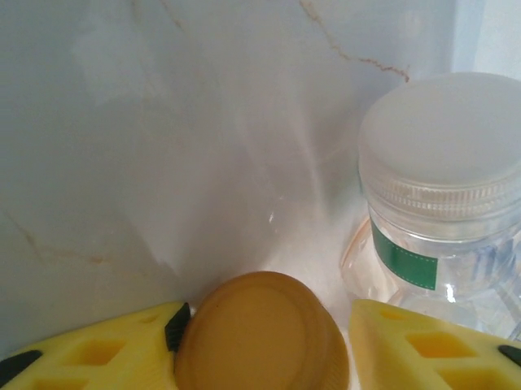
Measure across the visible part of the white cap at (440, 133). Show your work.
Physical span ≈ 4.1 cm
Edge pixels: (440, 76), (440, 238)
Span in the image = 238 - 76 = 162 px
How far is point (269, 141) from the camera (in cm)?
7.9
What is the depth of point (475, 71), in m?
0.13
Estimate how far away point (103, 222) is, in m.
0.06
